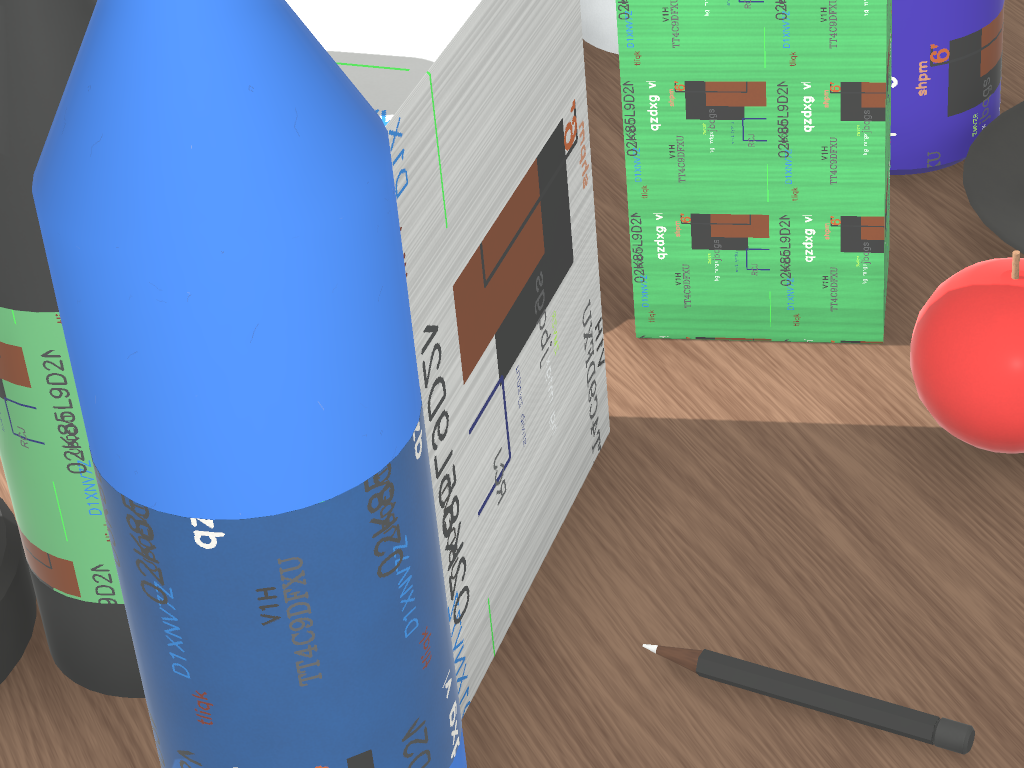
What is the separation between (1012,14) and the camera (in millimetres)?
1121

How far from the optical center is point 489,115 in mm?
710

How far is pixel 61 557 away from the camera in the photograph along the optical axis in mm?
751

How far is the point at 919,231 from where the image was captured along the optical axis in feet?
3.19

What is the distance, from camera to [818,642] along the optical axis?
30.51 inches

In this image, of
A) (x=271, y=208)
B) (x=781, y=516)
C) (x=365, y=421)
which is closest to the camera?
(x=271, y=208)

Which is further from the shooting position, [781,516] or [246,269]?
[781,516]

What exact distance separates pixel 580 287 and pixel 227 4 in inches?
11.33

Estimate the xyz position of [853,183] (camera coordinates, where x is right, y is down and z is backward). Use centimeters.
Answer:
(12.4, -7.3, -87.1)

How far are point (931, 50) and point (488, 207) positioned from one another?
1.043ft

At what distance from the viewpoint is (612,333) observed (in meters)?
0.93

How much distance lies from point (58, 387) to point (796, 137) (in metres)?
0.30

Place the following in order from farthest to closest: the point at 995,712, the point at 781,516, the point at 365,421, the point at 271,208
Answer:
1. the point at 781,516
2. the point at 995,712
3. the point at 365,421
4. the point at 271,208

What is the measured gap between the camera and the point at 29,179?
2.202 ft

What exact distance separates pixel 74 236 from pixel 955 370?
35.9 cm

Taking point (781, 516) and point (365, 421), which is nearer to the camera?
point (365, 421)

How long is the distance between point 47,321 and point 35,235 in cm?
2.9

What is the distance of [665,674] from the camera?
0.77 metres

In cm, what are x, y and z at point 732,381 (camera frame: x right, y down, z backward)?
(8.2, -0.1, -89.8)

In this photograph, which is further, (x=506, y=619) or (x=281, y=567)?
(x=506, y=619)

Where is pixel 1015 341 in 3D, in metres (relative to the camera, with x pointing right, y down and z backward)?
(0.169, -0.014, -0.807)

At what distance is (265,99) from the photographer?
55.5 centimetres

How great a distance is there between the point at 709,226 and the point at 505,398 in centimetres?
16.5
